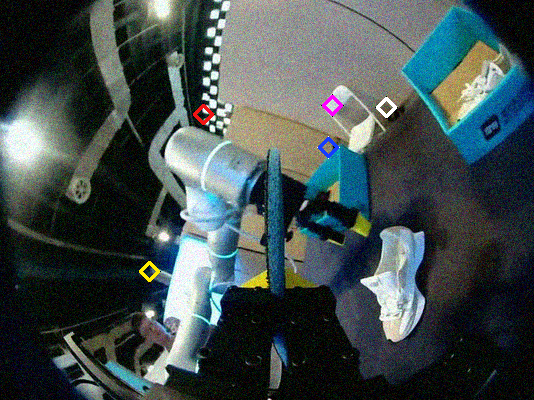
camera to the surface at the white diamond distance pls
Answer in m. It's about 1.33 metres away.
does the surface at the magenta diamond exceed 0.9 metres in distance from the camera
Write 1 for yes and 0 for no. 1
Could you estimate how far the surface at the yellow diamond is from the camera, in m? Close to 4.65 metres.
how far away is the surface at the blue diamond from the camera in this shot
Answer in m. Around 2.88 metres.
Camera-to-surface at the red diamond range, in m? Maybe 4.75 metres.
